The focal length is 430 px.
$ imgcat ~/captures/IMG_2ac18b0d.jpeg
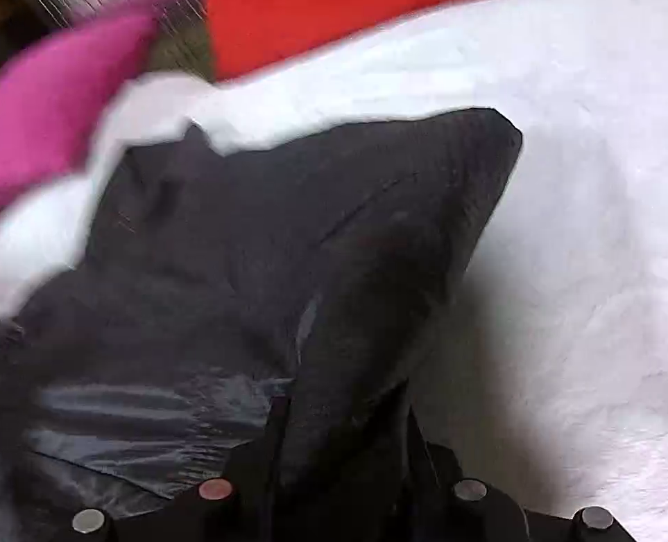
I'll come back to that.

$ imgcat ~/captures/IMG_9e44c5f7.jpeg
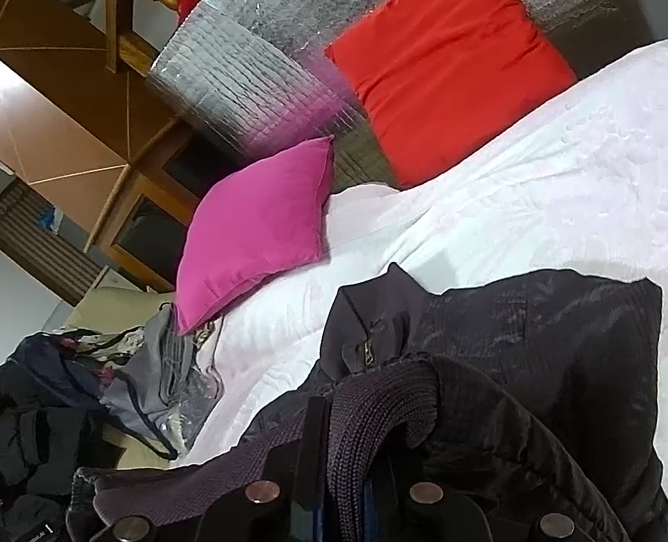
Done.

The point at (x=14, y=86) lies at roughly 79.6 cm from the camera.
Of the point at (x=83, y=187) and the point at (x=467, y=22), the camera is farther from the point at (x=83, y=187).
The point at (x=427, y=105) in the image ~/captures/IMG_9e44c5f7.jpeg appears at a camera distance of 69.7 cm.
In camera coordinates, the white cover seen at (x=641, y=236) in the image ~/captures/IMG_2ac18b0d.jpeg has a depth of 14.9 cm.
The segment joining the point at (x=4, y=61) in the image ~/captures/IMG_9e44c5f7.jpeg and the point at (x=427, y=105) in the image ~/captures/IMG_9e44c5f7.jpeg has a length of 104.7 cm.
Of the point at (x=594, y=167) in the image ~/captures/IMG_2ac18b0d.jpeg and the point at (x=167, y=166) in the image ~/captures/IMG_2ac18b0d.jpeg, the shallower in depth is the point at (x=594, y=167) in the image ~/captures/IMG_2ac18b0d.jpeg.
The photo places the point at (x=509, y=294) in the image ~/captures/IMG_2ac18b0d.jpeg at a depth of 16.3 cm.
